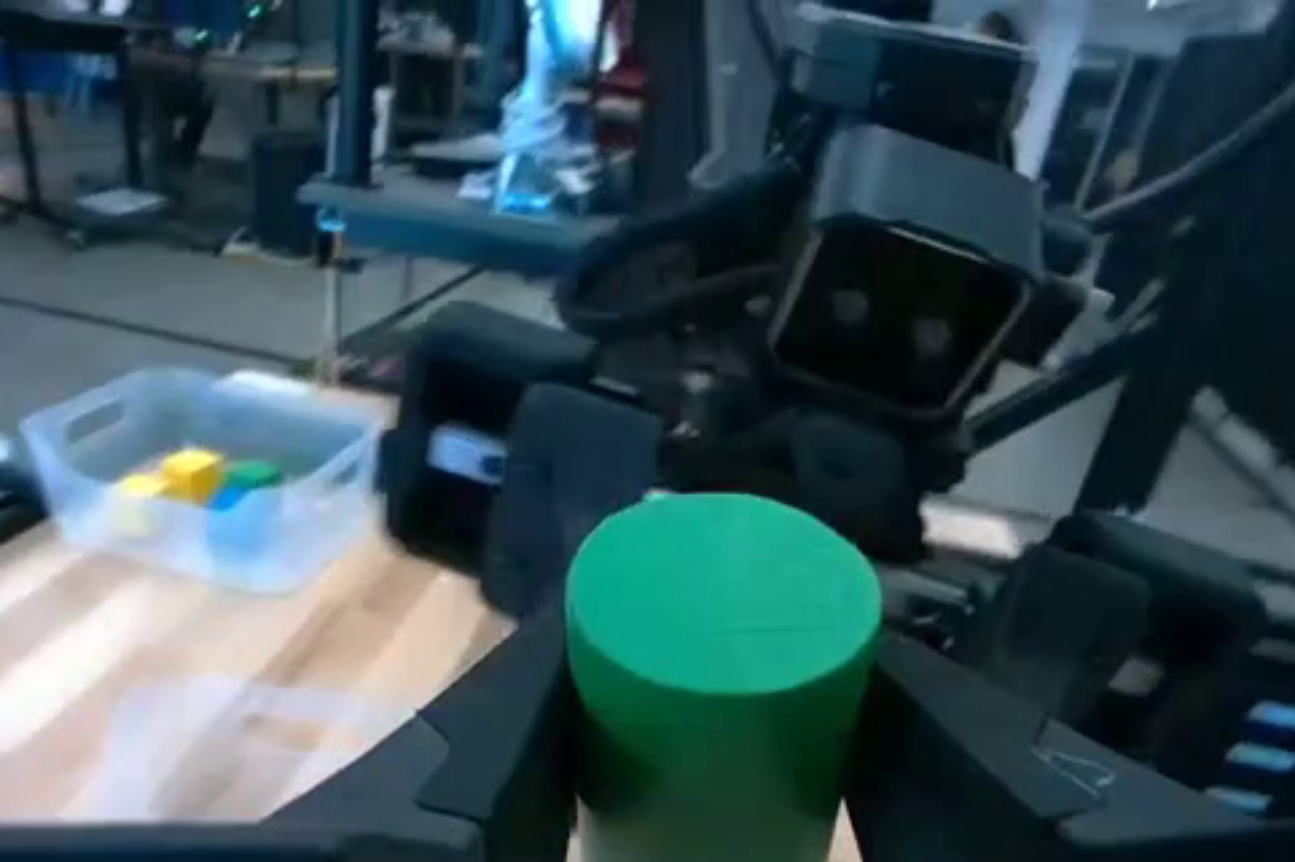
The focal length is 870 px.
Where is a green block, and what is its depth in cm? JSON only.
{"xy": [724, 602], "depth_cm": 8.6}
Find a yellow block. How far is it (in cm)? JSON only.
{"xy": [194, 465], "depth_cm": 59.7}
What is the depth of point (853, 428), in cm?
18.7
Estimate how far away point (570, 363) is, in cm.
18.4
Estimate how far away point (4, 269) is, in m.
3.43
